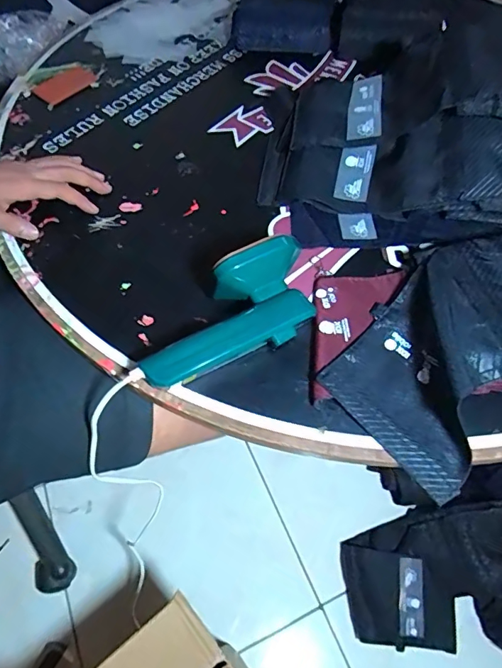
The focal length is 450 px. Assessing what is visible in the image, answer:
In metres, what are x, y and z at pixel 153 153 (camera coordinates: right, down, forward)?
(-0.129, -0.238, 0.578)

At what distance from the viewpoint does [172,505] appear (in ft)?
2.74

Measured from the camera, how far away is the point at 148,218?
20.46 inches

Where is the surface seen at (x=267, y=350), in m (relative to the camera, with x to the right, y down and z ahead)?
(0.015, 0.015, 0.433)

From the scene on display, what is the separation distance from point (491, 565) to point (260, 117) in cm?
79.7

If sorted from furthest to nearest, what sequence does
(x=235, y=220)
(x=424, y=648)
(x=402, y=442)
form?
1. (x=424, y=648)
2. (x=235, y=220)
3. (x=402, y=442)

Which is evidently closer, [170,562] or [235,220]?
[235,220]

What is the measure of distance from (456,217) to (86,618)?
0.84 metres

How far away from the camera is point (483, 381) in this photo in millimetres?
389

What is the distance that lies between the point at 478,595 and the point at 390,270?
2.114 feet

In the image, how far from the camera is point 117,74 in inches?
26.74

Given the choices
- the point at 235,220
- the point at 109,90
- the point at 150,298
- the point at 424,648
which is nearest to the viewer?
the point at 150,298

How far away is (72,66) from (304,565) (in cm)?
93.0

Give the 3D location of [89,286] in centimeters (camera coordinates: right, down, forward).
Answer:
(-17.2, -5.2, 47.3)

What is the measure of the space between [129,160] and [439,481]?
1.641 ft

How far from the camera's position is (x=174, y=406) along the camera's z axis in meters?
0.40

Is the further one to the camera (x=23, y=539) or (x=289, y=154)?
(x=23, y=539)

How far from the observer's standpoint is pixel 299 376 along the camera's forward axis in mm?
420

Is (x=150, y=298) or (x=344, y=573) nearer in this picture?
(x=150, y=298)

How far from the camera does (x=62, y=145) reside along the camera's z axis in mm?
581

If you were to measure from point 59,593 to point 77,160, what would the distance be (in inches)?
28.30

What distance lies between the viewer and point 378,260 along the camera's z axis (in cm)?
49.5

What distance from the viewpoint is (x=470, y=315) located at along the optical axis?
41.0 cm
